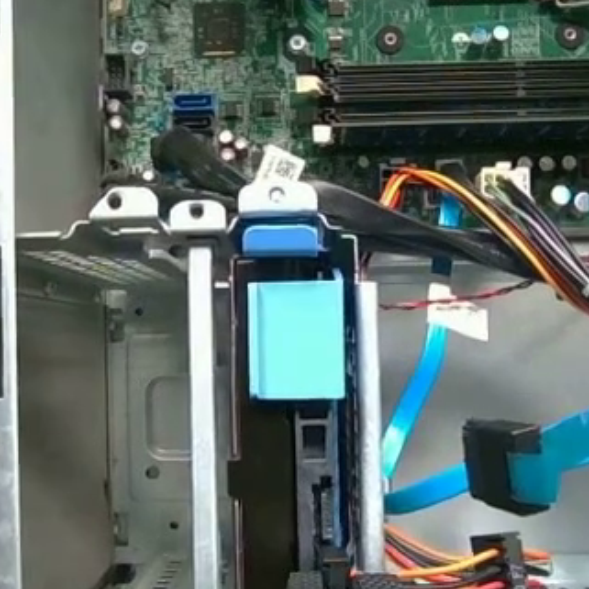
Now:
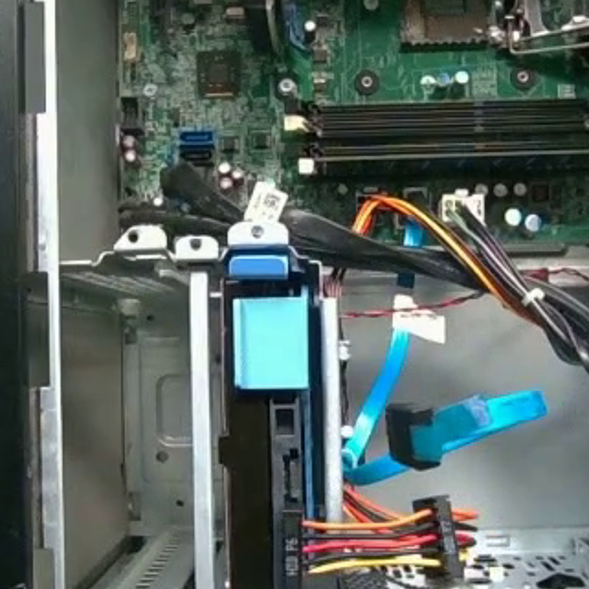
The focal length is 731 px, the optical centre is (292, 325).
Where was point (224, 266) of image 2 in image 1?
[234, 241]
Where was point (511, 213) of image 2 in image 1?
[557, 191]
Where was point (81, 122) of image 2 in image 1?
[56, 75]
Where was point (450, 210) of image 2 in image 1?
[491, 185]
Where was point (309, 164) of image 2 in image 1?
[325, 131]
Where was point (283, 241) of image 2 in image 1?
[310, 206]
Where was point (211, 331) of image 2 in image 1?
[216, 324]
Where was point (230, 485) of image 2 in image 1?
[242, 522]
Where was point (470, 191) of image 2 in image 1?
[513, 164]
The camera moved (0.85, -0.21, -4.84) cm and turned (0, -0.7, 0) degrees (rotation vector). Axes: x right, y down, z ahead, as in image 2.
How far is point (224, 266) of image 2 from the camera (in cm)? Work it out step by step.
In image 1: (234, 241)
Lens distortion: small
Corrected for the turn = (234, 241) rotated by (0, 0.7, 0) degrees = (243, 241)
Shift in y = 241 − 266 = -25 px
Pixels from centre = 241 − 325 = -84 px
Depth = (focal length × move down − pixels from centre × move ahead) ÷ shift = (731 × (-0.21) − (-84) × (-4.84)) ÷ (-25) = (-153.51 − 406.56) ÷ (-25) = -560.07 ÷ (-25) = 22.4 cm
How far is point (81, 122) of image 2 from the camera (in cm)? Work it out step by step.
In image 1: (56, 75)
Lens distortion: small
Corrected for the turn = (56, 75) rotated by (0, 0.7, 0) degrees = (66, 76)
Shift in y = 76 − 122 = -46 px
Pixels from centre = 76 − 325 = -249 px
Depth = (focal length × move down − pixels from centre × move ahead) ÷ shift = (731 × (-0.21) − (-249) × (-4.84)) ÷ (-46) = (-153.51 − 1205.16) ÷ (-46) = -1358.67 ÷ (-46) = 29.5 cm
